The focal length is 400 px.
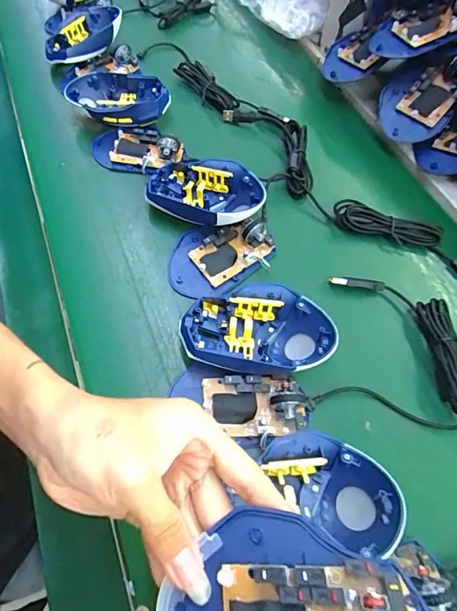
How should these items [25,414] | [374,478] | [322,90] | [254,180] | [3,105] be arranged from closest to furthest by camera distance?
1. [25,414]
2. [374,478]
3. [254,180]
4. [3,105]
5. [322,90]

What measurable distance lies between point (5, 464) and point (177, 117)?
0.43m

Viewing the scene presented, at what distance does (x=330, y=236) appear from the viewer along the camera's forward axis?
0.43 m

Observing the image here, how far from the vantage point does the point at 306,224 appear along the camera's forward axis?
0.44 m

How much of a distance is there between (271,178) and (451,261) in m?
0.19

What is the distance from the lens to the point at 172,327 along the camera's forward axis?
0.37 metres

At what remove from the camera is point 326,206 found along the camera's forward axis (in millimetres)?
429

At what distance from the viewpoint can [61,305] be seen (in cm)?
36.5

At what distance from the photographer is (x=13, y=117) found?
1.448 feet

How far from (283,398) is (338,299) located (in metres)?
0.13

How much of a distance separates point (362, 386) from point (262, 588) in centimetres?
19.3

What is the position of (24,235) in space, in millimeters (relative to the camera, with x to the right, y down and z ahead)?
(-210, -72, 381)

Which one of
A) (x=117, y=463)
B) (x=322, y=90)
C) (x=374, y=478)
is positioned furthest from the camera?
(x=322, y=90)

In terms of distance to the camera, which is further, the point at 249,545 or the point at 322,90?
the point at 322,90

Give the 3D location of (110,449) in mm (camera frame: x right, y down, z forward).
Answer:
(-60, 69, 205)

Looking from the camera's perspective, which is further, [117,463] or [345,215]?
[345,215]

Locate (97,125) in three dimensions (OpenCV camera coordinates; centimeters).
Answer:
(-16.1, -22.2, 45.1)

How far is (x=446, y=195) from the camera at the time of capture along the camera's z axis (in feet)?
1.47

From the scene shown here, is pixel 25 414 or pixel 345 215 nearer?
pixel 25 414

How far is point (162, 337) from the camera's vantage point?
36.5cm

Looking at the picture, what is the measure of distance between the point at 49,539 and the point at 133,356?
14.2 centimetres

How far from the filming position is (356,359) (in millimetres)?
374

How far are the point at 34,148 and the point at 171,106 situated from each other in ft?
0.60
